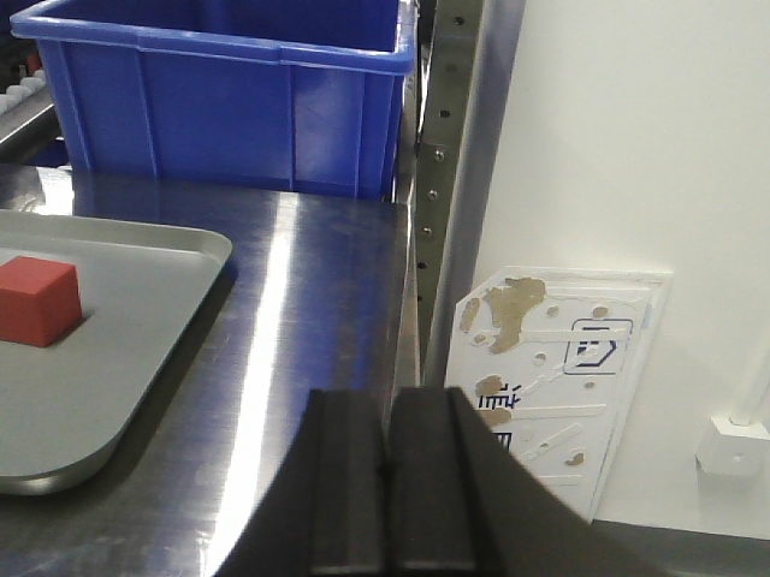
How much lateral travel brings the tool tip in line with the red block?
18.1 centimetres to the left
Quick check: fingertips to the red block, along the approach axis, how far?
~19.2 centimetres
